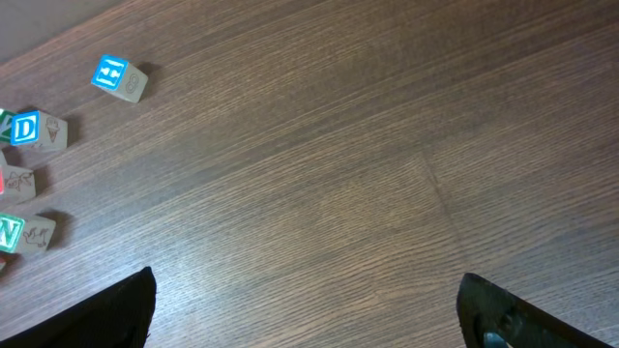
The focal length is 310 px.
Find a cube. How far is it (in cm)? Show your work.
Position in the image: (119, 78)
Edge pixels: (113, 95), (127, 62)
Apparent size = √((127 - 113)² + (95 - 62)²) = 36 px
Real size ≈ 3.3 cm
Distance = focal length · real size / apparent size = 310 · 3.3 / 36 = 28.4 cm
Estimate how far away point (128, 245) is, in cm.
28.4
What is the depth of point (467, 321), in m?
0.089
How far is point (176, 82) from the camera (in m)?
0.311
